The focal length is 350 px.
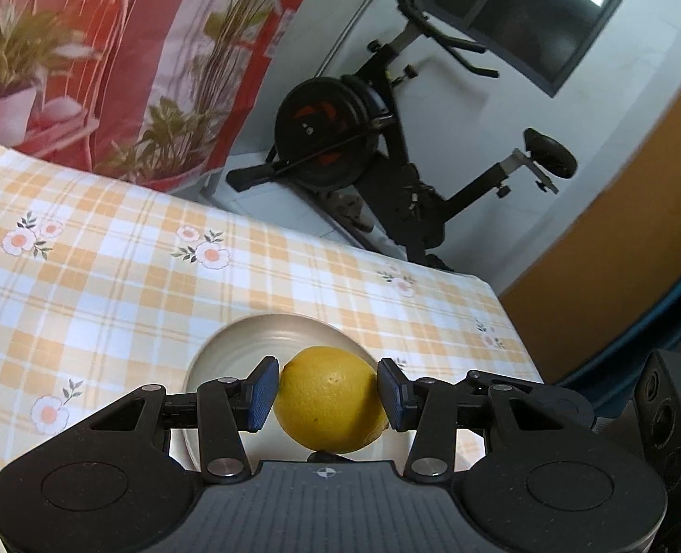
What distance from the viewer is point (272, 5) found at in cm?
61.7

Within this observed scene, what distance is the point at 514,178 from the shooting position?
1.232 meters

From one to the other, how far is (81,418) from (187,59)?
2.196 ft

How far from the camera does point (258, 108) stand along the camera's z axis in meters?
1.341

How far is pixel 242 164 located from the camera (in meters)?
1.442

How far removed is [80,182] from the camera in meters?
0.316

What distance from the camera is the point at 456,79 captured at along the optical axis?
1.205 m

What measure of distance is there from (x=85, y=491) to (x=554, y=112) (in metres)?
1.510

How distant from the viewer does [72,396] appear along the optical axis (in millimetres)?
183

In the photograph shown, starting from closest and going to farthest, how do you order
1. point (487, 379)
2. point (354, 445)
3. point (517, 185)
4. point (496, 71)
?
point (354, 445)
point (487, 379)
point (496, 71)
point (517, 185)

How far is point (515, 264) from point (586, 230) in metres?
0.661

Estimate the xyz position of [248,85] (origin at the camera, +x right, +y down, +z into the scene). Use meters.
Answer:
(-0.236, -0.505, 0.790)

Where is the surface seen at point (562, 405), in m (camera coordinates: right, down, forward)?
(0.133, 0.075, 0.164)

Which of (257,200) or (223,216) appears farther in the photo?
(257,200)

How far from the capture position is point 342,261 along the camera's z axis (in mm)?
462

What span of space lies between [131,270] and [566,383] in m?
1.059

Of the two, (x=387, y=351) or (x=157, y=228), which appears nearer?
(x=157, y=228)

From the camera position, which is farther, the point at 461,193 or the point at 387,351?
the point at 461,193

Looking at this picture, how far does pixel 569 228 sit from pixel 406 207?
598mm

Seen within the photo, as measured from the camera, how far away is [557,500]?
0.142ft

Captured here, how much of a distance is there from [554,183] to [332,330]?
1247 millimetres

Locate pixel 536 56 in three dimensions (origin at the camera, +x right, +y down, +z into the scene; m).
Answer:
(0.840, -0.932, 1.072)

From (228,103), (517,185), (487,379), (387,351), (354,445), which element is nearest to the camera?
(354,445)
